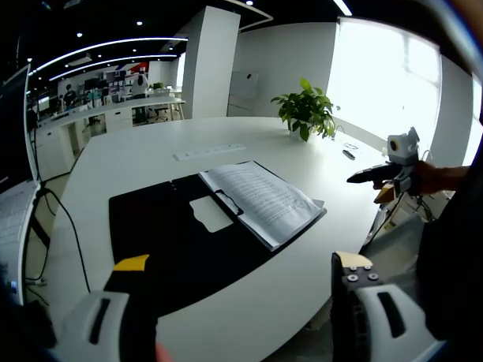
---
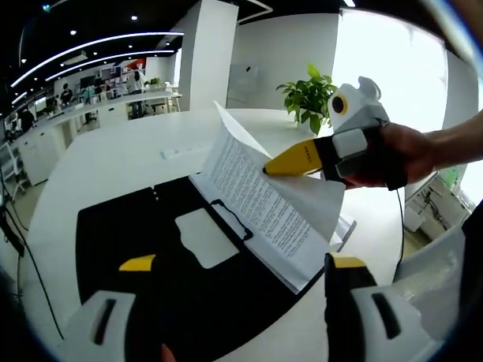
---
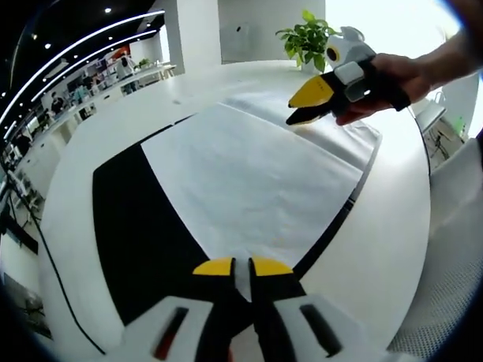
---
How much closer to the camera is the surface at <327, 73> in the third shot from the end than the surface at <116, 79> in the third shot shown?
76.8 cm
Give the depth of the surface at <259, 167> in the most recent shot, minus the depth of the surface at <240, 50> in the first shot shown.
-280.3 cm
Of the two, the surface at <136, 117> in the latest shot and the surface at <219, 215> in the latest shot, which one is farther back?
The surface at <136, 117> in the latest shot
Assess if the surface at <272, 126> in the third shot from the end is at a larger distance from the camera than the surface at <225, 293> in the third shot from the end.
Yep
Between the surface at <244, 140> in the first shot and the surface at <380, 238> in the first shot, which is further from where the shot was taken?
The surface at <244, 140> in the first shot
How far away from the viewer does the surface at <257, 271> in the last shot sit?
9.0 cm
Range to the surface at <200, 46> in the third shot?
199.9 cm
